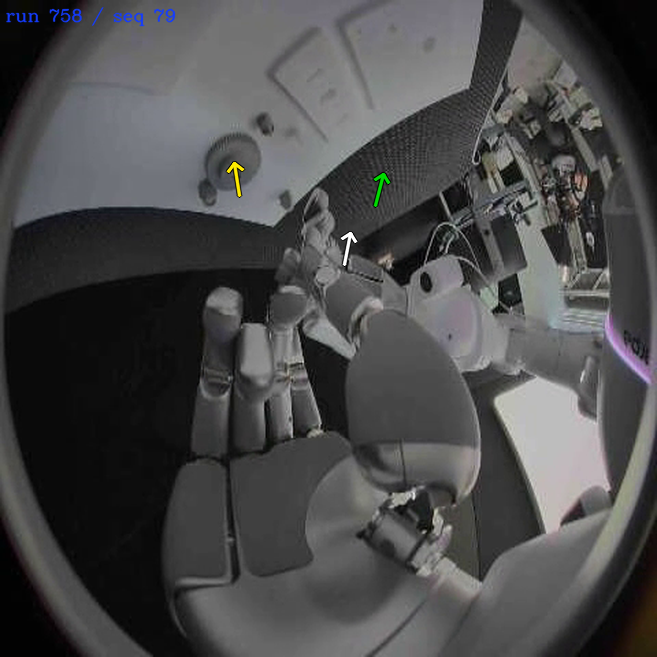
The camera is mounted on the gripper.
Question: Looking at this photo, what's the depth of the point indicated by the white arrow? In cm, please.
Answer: 56.0cm.

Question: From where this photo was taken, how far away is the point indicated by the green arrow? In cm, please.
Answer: 31.3cm.

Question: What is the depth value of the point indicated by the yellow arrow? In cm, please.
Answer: 14.5cm.

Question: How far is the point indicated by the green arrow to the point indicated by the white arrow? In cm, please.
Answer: 24.9cm.

